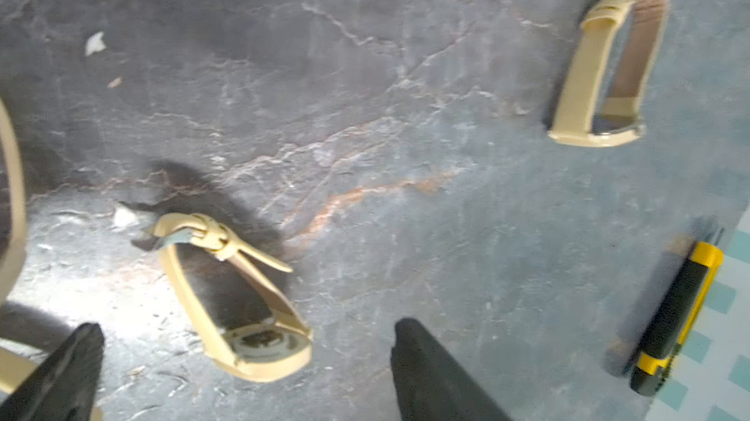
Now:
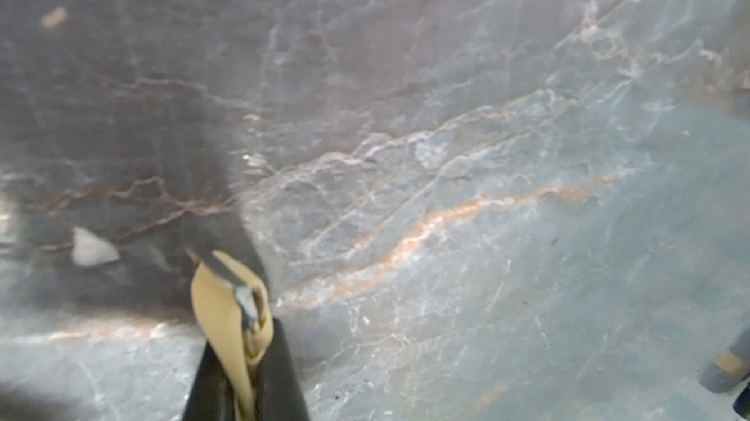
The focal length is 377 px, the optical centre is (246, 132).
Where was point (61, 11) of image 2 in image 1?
[118, 80]
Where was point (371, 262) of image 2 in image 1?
[296, 233]
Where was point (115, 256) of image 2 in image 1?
[137, 222]
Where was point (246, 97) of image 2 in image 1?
[211, 123]
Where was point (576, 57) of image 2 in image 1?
[401, 97]
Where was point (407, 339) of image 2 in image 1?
[332, 298]
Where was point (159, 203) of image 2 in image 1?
[163, 187]
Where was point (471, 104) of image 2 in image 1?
[343, 126]
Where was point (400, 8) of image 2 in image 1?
[291, 73]
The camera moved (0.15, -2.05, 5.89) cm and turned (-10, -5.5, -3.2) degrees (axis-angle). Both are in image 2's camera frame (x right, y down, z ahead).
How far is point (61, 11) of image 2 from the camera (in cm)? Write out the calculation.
Same point in image 1: (118, 80)
Lens distortion: small
With the camera's turn undone = (118, 80) rotated by (10, 5.5, 3.2) degrees = (158, 7)
Disparity in x = 158 - 61 = 97 px
Pixels from centre = 158 - 246 = -88 px
Depth = (focal length * move right - pixels from centre * move ahead) / disparity = (377 * 0.15 - (-88) * 5.89) / 97 = (56.55 - (-518.32)) / 97 = 574.87 / 97 = 5.9 cm
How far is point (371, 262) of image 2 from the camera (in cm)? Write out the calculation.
Same point in image 1: (296, 233)
Lens distortion: small, but non-square pixels can throw off triangulation
Estimated depth ≈ 10.5 cm
